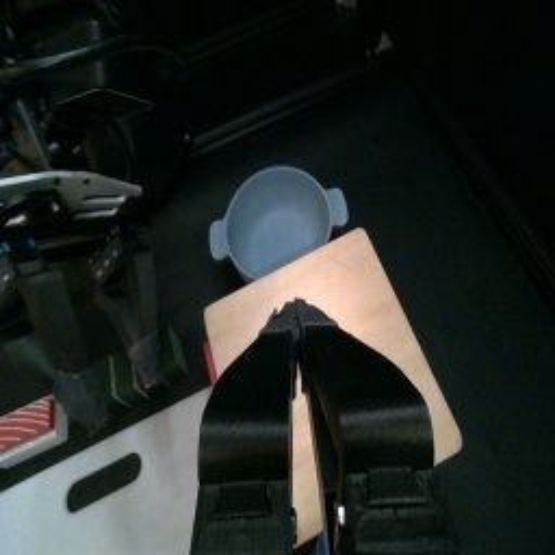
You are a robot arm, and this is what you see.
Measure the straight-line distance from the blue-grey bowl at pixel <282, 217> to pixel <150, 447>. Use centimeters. 26.0 cm
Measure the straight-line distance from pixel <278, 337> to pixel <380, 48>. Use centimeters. 59.7 cm
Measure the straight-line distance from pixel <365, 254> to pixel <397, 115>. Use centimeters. 29.4 cm
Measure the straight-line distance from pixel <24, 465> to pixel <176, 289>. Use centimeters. 22.5 cm
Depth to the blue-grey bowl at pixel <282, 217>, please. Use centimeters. 45.1 cm
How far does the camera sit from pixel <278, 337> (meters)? 0.107 m
